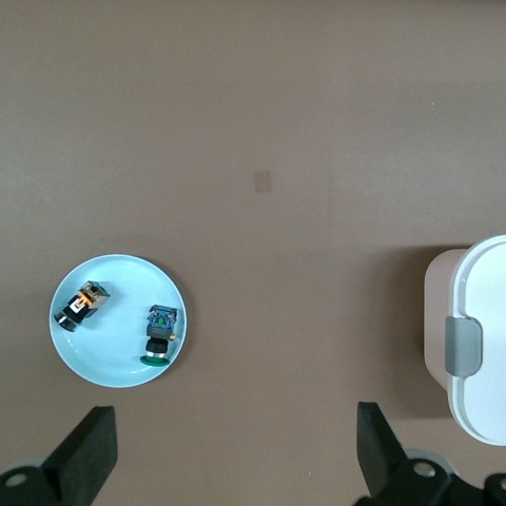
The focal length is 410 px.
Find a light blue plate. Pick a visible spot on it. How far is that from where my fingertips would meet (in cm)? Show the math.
Where the fingertips would meet: at (239, 412), depth ≈ 16.4 cm
Light blue plate: at (103, 350), depth ≈ 57.2 cm
Ahead = object depth − fingertip depth = 57.2 − 16.4 = 40.8 cm
Right of the fingertips ≈ -21.6 cm
Down from the fingertips ≈ 6.8 cm
Straight-line distance = √(ahead² + right² + down²) = √(40.8² + (-21.6)² + 6.8²) = 46.7 cm
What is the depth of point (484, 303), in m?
0.43
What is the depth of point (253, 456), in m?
0.60
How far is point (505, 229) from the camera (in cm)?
58.7
